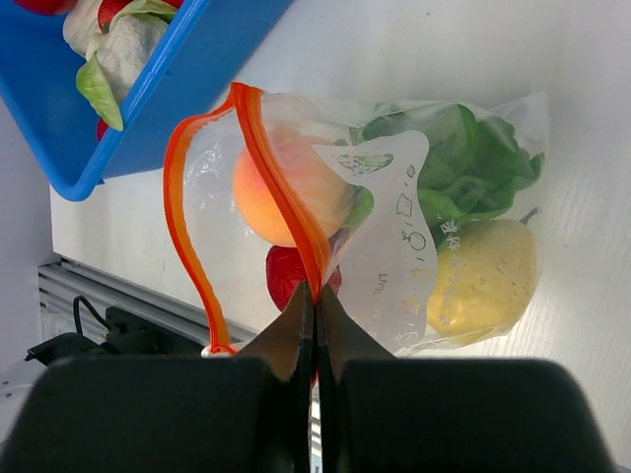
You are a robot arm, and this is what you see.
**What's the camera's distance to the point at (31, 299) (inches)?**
28.0 in

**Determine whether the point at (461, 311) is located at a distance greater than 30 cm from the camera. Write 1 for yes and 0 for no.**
0

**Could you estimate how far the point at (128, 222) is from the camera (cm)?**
56.4 cm

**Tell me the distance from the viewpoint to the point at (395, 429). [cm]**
3.1 cm

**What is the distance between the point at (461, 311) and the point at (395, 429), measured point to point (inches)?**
8.7 in

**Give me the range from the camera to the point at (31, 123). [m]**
0.428 m

